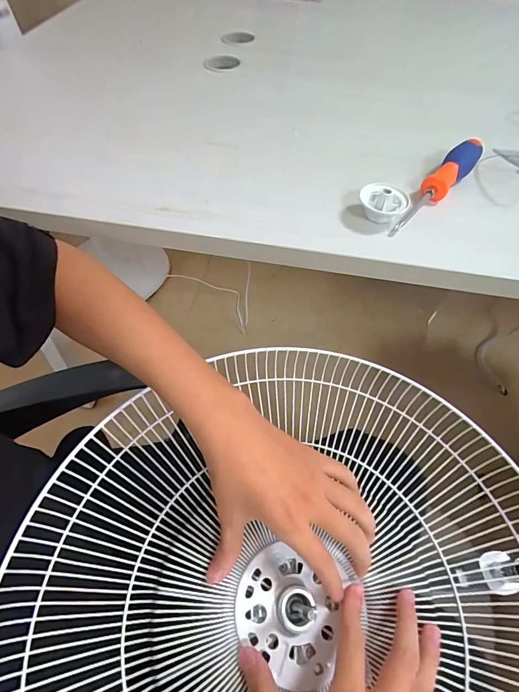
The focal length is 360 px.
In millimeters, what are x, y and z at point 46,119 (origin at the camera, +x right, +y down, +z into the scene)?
(-503, -535, 850)

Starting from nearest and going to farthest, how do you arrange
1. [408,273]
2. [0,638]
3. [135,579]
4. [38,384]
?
1. [0,638]
2. [135,579]
3. [408,273]
4. [38,384]

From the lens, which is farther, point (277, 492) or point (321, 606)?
point (321, 606)

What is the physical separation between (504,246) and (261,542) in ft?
1.215

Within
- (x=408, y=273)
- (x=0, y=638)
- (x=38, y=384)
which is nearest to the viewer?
(x=0, y=638)

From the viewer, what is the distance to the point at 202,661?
0.931 ft

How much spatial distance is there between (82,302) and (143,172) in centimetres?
91.1

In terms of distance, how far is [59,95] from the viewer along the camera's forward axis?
802 millimetres

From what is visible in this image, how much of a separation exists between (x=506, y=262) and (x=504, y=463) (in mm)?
189

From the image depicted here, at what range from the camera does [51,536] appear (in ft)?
0.972

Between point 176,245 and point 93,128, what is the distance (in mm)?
721

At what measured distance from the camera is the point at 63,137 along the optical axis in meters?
0.864

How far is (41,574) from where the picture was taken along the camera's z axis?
287 millimetres

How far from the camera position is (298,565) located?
0.319 metres

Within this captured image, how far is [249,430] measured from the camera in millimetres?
281

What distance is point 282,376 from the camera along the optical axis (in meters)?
0.387

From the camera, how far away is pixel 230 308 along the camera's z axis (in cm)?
132.9

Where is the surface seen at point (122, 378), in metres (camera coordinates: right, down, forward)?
(-0.183, 0.043, 0.480)

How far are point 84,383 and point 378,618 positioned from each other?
41.7 centimetres

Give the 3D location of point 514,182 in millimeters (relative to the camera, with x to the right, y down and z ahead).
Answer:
(300, -192, 423)

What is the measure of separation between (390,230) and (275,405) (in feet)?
0.727

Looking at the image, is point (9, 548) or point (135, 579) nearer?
point (9, 548)

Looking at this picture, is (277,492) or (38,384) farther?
(38,384)
